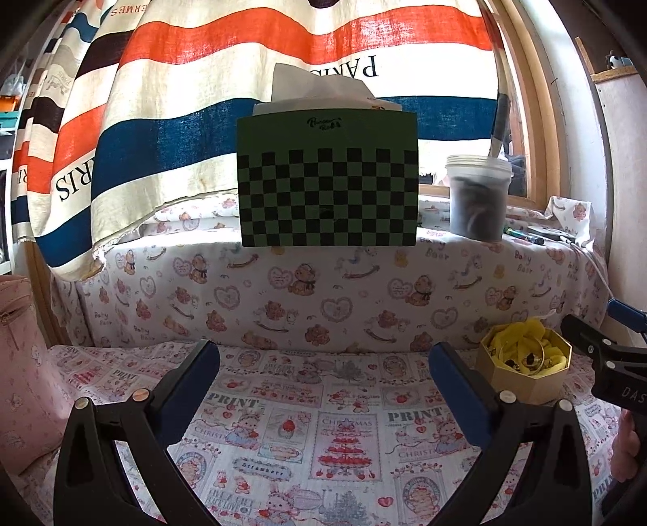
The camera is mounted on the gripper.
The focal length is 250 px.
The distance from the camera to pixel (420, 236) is 0.26m.
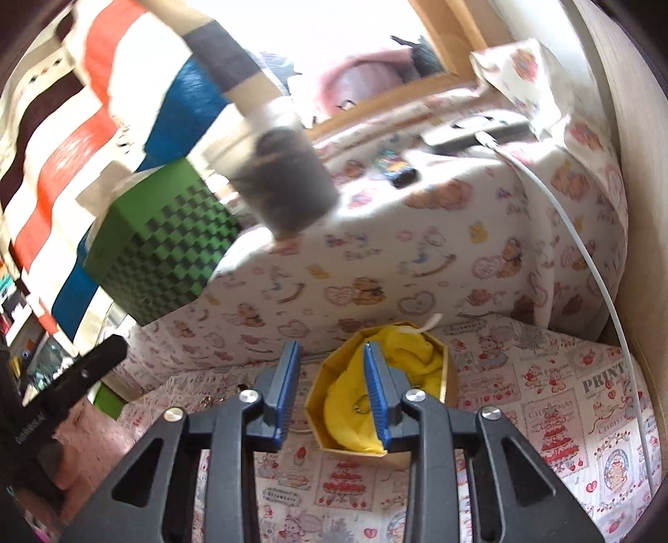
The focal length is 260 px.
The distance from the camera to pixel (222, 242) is 0.28m.
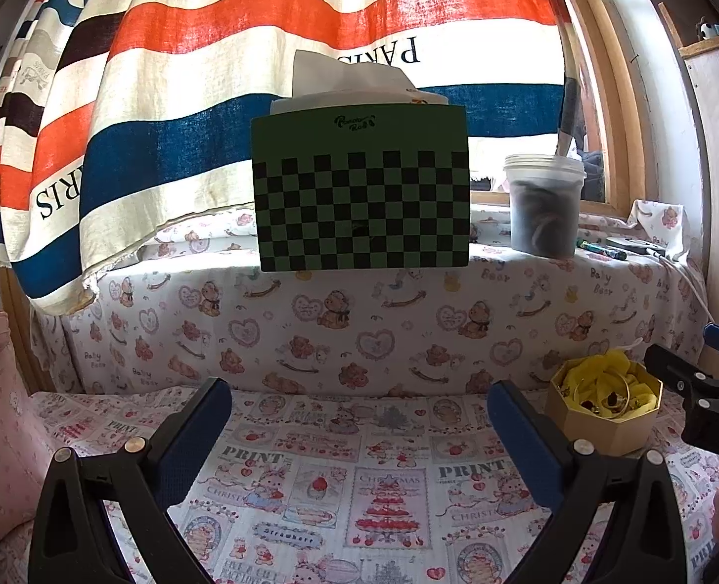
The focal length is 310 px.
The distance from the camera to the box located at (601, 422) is 0.16m.
